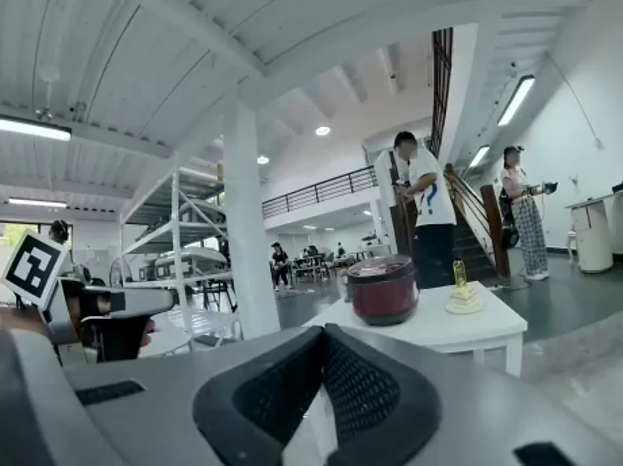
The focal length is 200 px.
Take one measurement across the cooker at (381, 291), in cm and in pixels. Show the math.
Actual span ≈ 24.0 cm
Edges: (349, 295), (415, 287)
Apparent span = √((415 - 349)² + (295 - 287)²) = 66 px
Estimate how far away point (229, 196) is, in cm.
169.8
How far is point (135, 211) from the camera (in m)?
1.854
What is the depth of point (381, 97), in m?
6.928
